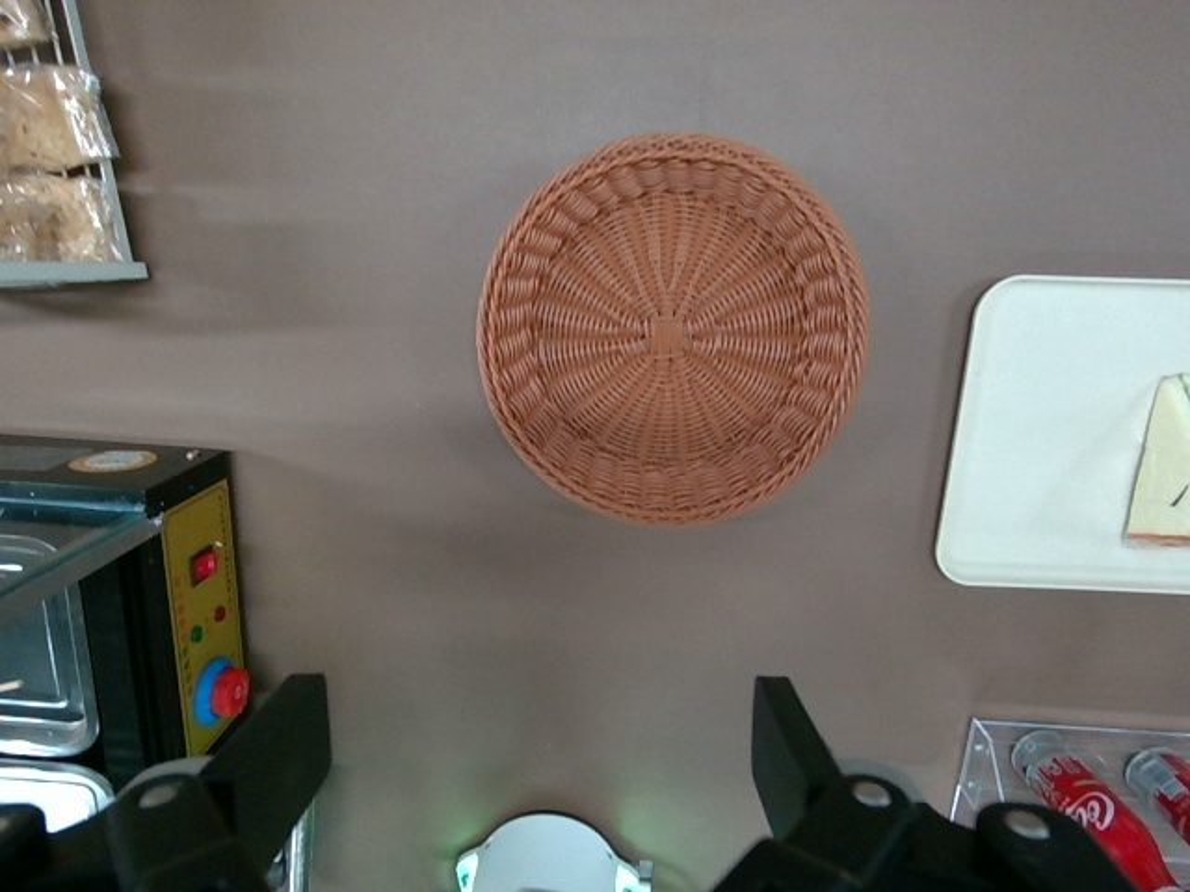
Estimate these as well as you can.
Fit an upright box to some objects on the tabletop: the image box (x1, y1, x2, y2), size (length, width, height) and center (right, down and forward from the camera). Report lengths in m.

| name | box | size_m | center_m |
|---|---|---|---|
| round wicker basket | [478, 134, 866, 524] | [0.284, 0.281, 0.059] | [0.058, -0.085, 0.568] |

